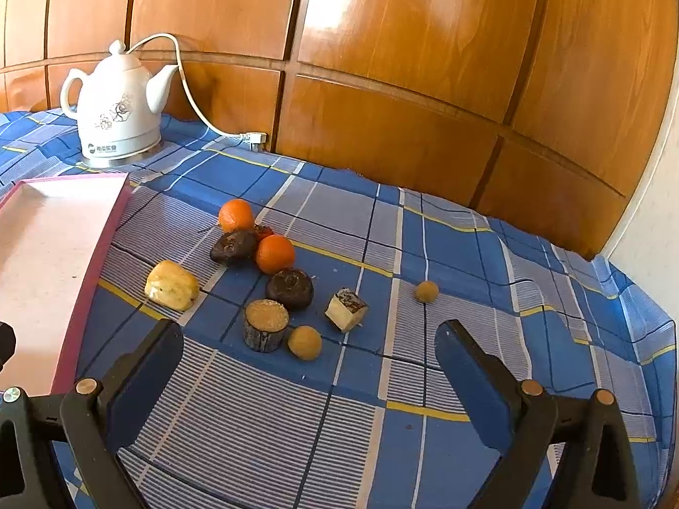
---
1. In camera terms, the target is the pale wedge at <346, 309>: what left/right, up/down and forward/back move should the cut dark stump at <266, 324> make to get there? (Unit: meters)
right 0.062, then up 0.005, then forward 0.025
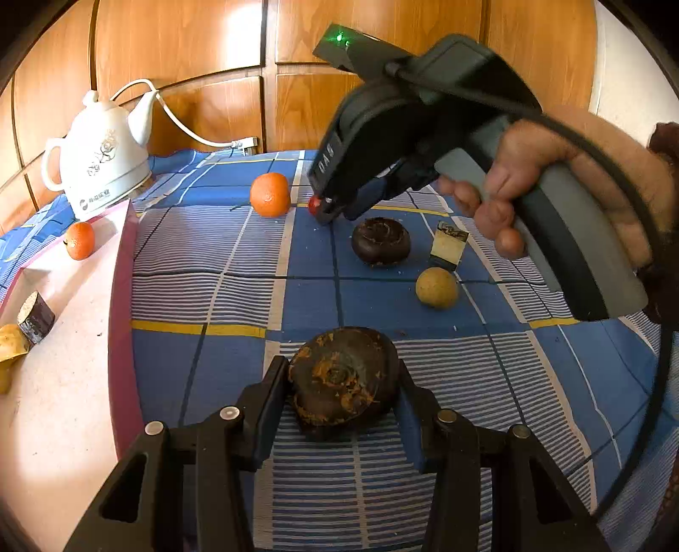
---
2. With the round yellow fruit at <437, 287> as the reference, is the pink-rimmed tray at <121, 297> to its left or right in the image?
left
